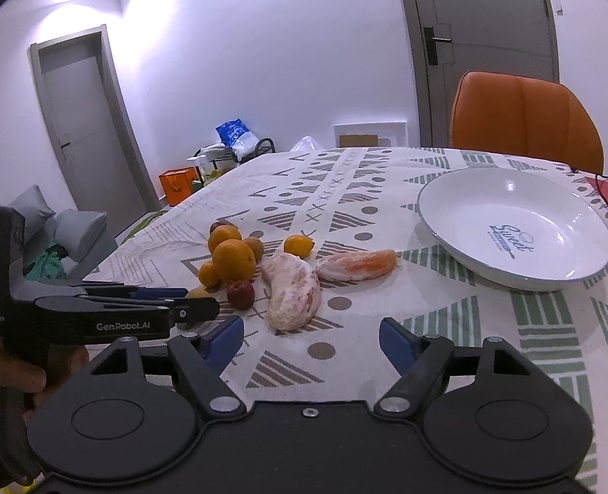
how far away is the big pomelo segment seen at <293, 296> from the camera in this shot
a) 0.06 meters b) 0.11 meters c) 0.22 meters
c
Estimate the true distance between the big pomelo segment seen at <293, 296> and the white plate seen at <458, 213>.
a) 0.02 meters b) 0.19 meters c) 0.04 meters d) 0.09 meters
b
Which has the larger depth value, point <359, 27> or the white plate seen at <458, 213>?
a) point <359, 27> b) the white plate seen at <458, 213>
a
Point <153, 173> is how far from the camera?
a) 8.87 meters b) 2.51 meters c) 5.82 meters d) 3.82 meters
b
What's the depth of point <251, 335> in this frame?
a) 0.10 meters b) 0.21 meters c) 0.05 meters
b
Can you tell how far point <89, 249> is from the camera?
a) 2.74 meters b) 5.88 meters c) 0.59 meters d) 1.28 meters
d
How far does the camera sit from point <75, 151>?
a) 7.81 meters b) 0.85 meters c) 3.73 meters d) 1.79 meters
d
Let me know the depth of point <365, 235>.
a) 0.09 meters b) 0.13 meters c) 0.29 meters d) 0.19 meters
c
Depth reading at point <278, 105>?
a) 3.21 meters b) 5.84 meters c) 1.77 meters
c
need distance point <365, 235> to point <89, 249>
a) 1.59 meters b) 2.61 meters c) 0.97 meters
a
